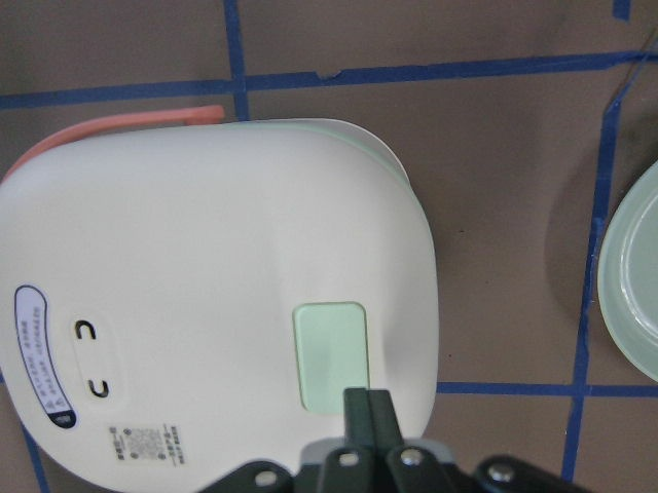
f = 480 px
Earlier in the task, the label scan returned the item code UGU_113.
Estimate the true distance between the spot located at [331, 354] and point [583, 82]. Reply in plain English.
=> approx 0.250 metres
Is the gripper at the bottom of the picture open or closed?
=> It looks closed.
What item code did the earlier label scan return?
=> UGU_113
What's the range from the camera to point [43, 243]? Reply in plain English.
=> 0.168 metres, roughly.
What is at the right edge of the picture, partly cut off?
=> It is a pale green round object that looks like a plate or shallow dish.
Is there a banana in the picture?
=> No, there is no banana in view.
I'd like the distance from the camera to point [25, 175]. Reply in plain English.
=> I'd estimate 0.170 metres.
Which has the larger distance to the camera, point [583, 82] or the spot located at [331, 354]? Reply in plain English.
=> Point [583, 82] is further.
